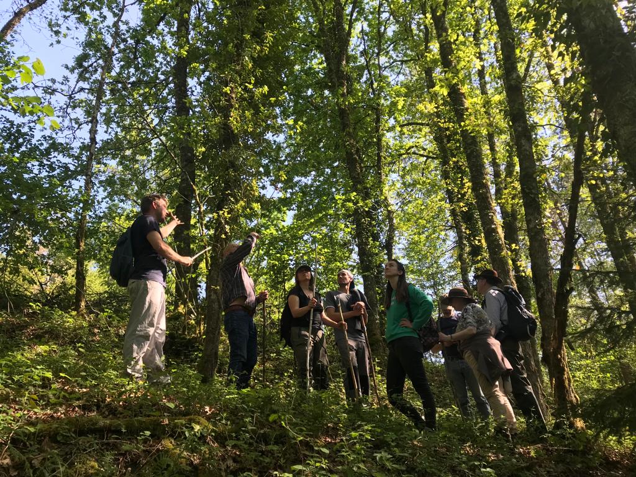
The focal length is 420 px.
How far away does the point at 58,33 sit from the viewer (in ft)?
39.4

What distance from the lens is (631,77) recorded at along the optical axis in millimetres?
3906

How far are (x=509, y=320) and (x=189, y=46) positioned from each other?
8007mm

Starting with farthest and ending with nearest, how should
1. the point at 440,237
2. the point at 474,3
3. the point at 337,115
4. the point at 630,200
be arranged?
1. the point at 440,237
2. the point at 337,115
3. the point at 474,3
4. the point at 630,200

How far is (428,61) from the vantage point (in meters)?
10.2

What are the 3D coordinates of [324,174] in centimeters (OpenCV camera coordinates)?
(25, -242, 1573)

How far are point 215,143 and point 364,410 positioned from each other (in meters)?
5.59

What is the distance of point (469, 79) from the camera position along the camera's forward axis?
10.5 metres

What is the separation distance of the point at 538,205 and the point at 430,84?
9.18 m

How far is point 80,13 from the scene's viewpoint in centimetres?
1136

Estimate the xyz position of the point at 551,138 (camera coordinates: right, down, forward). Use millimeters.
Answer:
(7837, -3371, 14047)

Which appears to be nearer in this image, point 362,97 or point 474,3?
point 474,3

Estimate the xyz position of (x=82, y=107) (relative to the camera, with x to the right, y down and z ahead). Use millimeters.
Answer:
(-6424, -3589, 11422)

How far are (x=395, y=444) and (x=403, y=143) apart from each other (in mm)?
13479

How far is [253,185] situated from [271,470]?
538cm

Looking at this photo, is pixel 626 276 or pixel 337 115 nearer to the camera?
pixel 626 276

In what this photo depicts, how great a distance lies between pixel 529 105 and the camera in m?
8.20

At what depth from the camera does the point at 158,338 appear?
15.4 feet

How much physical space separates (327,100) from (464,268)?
7314mm

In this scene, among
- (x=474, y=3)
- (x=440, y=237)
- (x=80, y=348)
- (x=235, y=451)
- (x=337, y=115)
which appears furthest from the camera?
(x=440, y=237)

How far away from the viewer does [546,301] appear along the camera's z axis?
5.76 m

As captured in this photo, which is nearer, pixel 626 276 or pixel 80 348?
pixel 626 276

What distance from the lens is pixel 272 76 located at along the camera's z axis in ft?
35.1
